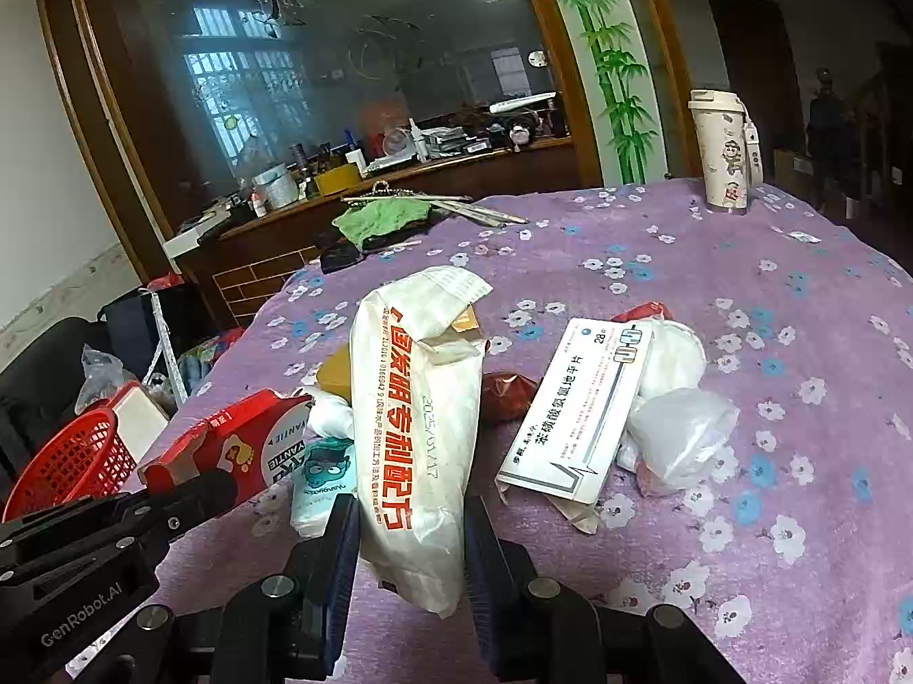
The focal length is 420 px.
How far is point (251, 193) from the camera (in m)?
1.073
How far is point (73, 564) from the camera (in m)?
0.093
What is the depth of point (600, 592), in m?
0.160
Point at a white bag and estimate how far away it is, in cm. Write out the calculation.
Pixel: (414, 368)
Edge pixels: (355, 433), (475, 444)
Apparent size = sqrt((475 - 355)**2 + (444 - 433)**2) = 121 px
Real size ~ 3.6 cm
Distance = focal length * real size / apparent size = 420 * 3.6 / 121 = 12.5 cm
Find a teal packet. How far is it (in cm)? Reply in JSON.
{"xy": [327, 473], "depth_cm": 24.6}
